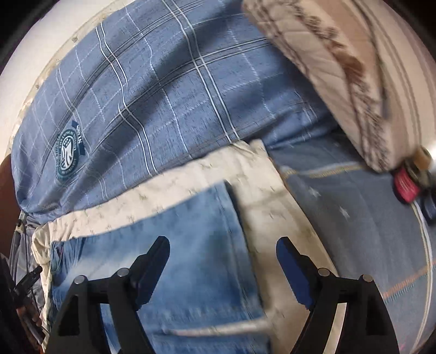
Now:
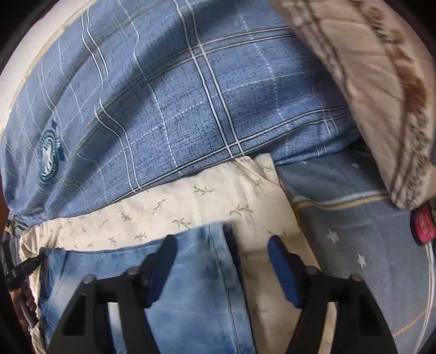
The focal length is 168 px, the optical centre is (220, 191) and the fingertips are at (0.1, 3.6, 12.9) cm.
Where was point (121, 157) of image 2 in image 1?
[139, 148]
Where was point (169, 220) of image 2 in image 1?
[182, 191]
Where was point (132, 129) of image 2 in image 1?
[149, 125]
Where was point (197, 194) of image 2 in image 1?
[204, 169]
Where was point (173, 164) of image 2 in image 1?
[184, 150]
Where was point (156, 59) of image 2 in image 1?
[168, 69]
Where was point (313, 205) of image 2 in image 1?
[298, 173]
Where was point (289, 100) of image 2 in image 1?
[273, 95]
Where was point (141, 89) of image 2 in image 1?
[156, 93]
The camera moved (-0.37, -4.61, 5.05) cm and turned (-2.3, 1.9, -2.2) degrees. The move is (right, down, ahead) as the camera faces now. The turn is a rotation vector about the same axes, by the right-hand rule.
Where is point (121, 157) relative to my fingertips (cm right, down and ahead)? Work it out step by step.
In image 1: (139, 148)
Lens distortion: too large to triangulate
Depth ≈ 22.9 cm
Right of the camera ≈ -15.7 cm
Down from the camera ≈ -5.3 cm
From the fingertips = (right, down, depth) - fingertips = (-15.7, -5.3, 22.9) - (0.1, 3.6, 12.9) = (-15.8, -8.9, 10.0) cm
Between the fingers? no
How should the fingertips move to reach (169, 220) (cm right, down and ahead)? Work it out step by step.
In image 1: (182, 191)
Lens distortion: small
Without the rotation = (182, 191) rotated by (2.3, -1.9, 2.2) degrees = (176, 183)
Parallax in y = 183 - 220 = -37 px
Pixels from centre = 183 - 191 = -8 px
Depth = (focal length × move down - pixels from centre × move ahead) / parallax = (168 × (-4.61) - (-8) × 5.05) / (-37) = (-774.48 - (-40.4)) / (-37) = -734.08 / (-37) = 19.8 cm
Right of the camera ≈ -6.2 cm
Down from the camera ≈ 3.6 cm
From the fingertips = (right, down, depth) - fingertips = (-6.2, 3.6, 19.8) - (0.1, 3.6, 12.9) = (-6.3, 0.0, 6.9) cm
Between the fingers? no
